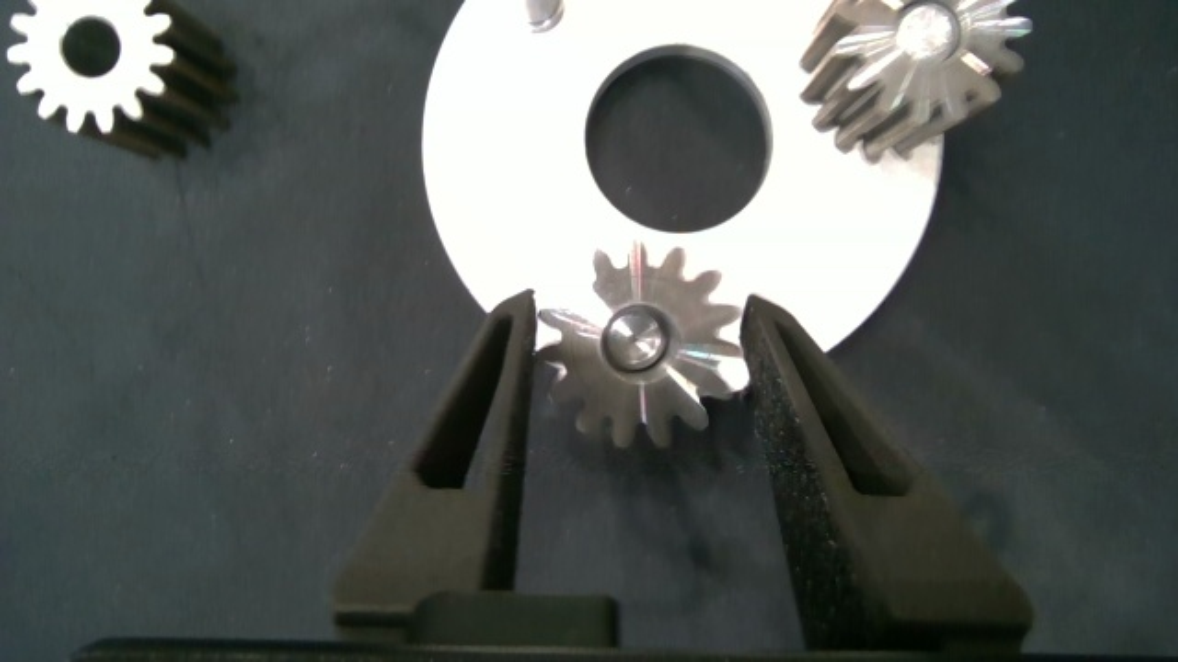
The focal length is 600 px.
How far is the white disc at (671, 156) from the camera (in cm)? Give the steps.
Actual span: about 13.8 cm
Opposite edges: (423, 128), (935, 187)
Span in the image = sqrt((935 - 423)^2 + (187 - 128)^2) = 515 px
Distance from the camera = focal length * actual span / span in the image = 600 * 13.8 / 515 = 16.1 cm
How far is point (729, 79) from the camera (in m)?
0.17
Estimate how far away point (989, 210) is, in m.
0.17
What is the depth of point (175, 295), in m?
0.17
